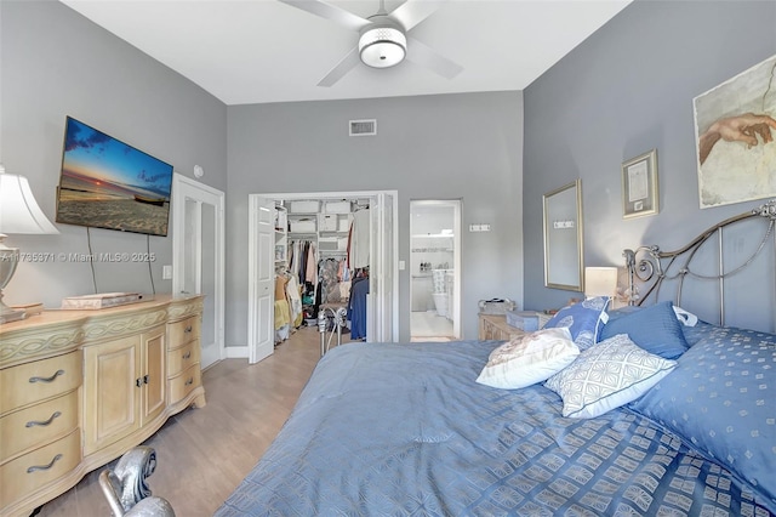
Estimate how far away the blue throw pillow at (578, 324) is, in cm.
150.5
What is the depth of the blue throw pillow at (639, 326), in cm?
127.6
